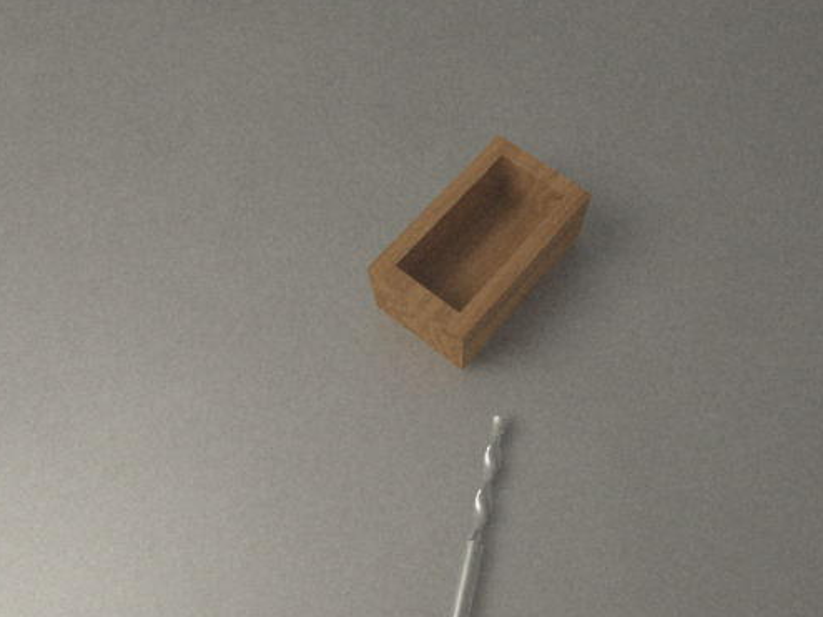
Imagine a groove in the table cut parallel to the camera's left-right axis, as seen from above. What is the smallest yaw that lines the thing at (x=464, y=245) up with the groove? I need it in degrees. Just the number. 49
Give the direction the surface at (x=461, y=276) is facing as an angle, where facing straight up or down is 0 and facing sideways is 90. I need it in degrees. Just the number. 0
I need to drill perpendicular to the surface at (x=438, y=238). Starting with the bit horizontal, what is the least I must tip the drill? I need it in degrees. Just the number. 0
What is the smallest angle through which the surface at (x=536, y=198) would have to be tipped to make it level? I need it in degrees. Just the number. 90
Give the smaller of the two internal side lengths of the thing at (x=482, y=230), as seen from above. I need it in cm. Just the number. 3.1
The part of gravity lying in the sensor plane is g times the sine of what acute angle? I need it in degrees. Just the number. 26
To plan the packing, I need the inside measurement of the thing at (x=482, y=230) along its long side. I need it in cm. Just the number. 6.6
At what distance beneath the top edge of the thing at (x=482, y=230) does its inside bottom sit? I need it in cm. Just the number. 2.4
